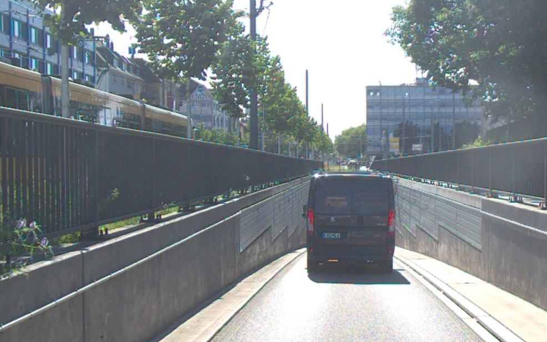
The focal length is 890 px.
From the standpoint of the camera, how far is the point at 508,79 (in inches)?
1836

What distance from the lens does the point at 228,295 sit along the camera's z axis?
14301mm

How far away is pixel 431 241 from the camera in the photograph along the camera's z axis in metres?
27.9

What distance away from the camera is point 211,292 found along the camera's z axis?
13696 mm

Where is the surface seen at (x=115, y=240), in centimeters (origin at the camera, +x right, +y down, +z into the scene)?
(-142, 60, 826)

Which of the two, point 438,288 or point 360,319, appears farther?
point 438,288

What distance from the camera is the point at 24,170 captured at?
639cm

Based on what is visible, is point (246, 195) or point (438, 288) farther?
point (246, 195)

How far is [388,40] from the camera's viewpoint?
6019 cm

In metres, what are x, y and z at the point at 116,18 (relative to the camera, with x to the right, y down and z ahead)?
(-2.07, -1.93, 12.22)

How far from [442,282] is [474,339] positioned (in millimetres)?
7576

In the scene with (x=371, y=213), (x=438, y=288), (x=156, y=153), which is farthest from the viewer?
(x=371, y=213)

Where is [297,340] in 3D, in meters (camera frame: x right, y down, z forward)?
(0.27, 1.76, 9.77)

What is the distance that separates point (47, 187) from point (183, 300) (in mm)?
4691

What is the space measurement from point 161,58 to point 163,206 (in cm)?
1196

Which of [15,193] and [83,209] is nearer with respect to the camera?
[15,193]

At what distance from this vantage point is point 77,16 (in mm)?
12244

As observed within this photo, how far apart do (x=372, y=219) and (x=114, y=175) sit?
37.2 feet

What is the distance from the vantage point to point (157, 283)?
32.1ft

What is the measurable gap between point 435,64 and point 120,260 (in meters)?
56.7

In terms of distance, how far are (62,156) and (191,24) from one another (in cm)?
1520

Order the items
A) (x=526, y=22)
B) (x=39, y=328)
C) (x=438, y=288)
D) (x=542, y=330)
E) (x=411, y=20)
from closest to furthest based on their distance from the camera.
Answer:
(x=39, y=328), (x=542, y=330), (x=438, y=288), (x=526, y=22), (x=411, y=20)

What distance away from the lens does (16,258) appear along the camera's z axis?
20.7 ft
